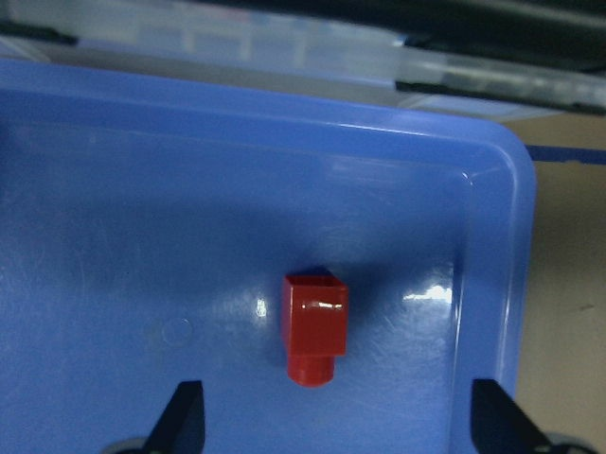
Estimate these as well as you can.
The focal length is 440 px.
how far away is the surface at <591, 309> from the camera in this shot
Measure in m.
I'd estimate 0.297 m.
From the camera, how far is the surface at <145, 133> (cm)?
It's 23.7 cm away.
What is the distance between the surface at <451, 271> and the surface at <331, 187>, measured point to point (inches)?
Roughly 3.7 in in a straight line.
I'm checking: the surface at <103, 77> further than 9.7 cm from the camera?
Yes.
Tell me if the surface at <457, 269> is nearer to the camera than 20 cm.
No.
